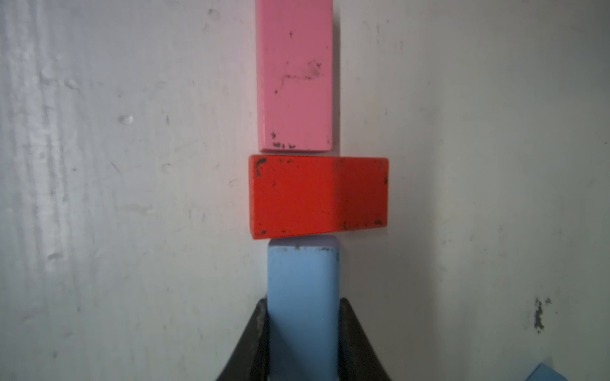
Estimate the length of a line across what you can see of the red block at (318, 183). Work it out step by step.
Actual span: about 2.9 cm
Opposite edges: (318, 157), (318, 233)
Apparent span = 233 - 157 = 76 px
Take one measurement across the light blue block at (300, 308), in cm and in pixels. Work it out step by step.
Actual span: about 2.7 cm
Opposite edges: (267, 308), (338, 308)
Apparent span = 338 - 267 = 71 px
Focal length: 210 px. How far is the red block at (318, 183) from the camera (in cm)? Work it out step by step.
Depth = focal length * actual span / apparent span = 210 * 2.9 / 76 = 8.0 cm
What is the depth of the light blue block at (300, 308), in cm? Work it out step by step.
Depth = focal length * actual span / apparent span = 210 * 2.7 / 71 = 8.0 cm
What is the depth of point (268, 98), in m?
0.077
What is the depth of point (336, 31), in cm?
9.9
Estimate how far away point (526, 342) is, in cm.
16.6
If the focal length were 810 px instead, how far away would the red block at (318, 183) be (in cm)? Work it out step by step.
Depth = focal length * actual span / apparent span = 810 * 2.9 / 76 = 30.9 cm
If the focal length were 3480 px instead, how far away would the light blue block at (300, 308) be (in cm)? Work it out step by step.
Depth = focal length * actual span / apparent span = 3480 * 2.7 / 71 = 132.3 cm
